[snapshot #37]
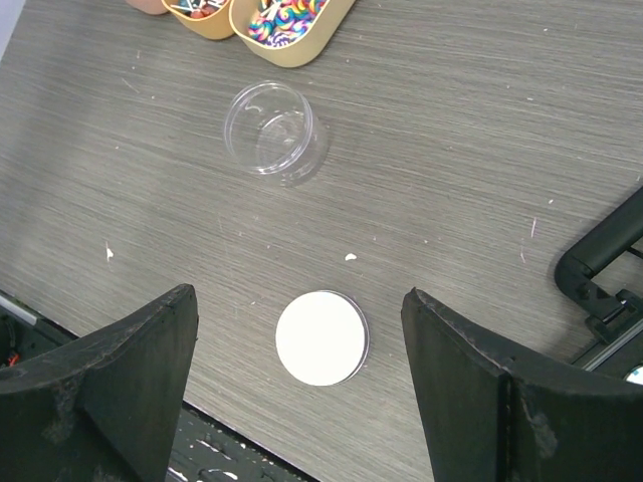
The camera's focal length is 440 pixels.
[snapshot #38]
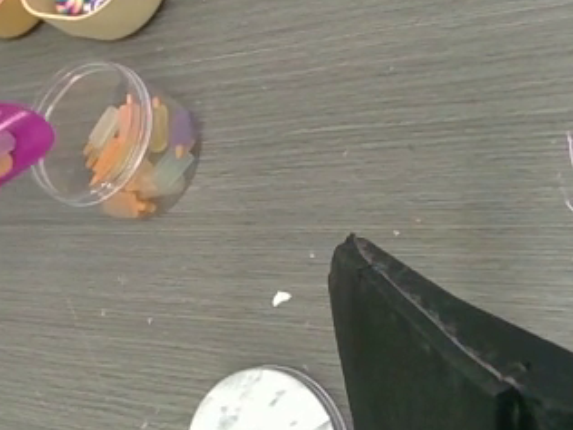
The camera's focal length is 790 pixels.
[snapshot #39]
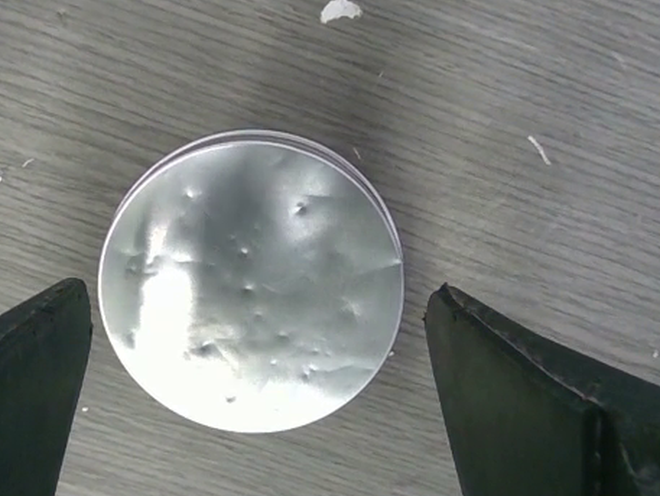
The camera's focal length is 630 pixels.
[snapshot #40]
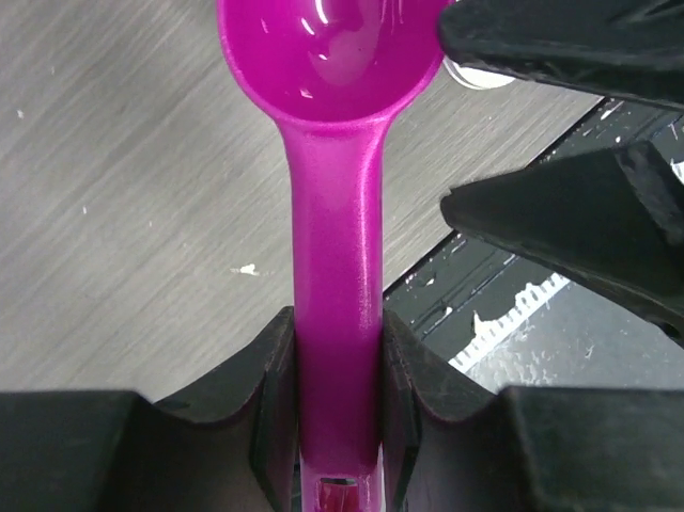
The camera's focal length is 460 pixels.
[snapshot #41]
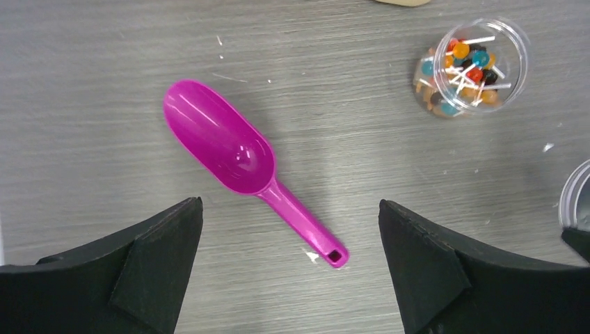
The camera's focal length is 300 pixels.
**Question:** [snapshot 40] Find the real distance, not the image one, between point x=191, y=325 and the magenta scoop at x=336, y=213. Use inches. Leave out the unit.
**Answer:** 12.2

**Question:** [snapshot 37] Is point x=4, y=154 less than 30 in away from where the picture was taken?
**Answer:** yes

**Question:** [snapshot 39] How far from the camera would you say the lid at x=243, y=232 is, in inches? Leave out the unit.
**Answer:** 6.4

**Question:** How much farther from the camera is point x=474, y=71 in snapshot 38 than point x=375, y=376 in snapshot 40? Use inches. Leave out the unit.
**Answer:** 10.8

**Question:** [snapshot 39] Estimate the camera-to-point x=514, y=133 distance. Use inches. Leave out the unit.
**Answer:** 6.8

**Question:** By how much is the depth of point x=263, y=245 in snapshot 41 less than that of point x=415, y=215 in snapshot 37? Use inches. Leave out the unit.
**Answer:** 2.9

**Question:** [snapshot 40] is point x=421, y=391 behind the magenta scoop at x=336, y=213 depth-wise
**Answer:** no

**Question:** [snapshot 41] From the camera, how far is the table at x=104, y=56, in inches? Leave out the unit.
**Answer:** 12.2

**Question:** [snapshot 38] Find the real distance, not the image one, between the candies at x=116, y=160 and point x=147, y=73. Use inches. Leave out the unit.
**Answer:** 2.9

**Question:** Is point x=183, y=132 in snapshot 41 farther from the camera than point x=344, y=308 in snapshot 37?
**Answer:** no

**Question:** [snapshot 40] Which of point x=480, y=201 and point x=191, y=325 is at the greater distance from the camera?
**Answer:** point x=191, y=325

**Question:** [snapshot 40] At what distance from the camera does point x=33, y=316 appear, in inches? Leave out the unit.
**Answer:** 13.9

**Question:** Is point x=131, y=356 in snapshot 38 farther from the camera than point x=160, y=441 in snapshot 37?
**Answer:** yes

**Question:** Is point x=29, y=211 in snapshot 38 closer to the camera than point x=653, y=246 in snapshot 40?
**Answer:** no

